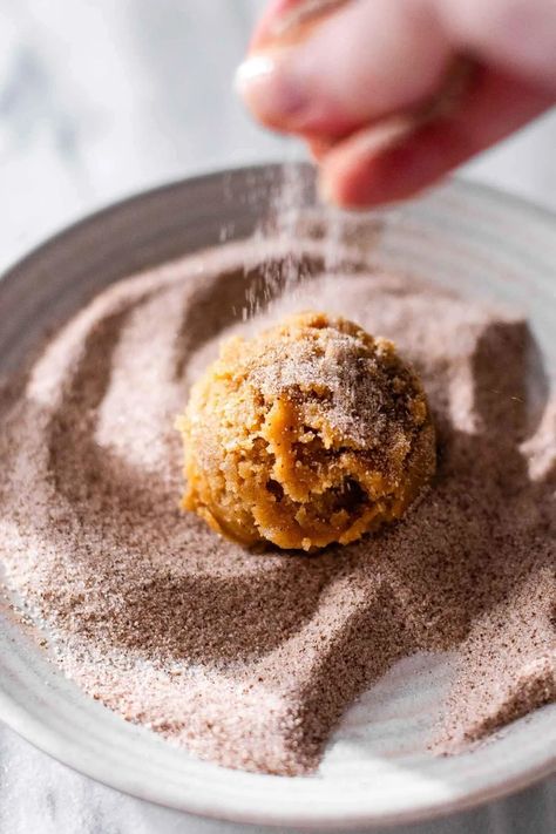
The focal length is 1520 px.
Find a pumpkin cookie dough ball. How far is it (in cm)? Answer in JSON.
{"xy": [305, 435], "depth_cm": 23.9}
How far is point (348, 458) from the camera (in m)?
0.24
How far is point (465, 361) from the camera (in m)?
0.28
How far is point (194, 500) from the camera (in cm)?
25.5
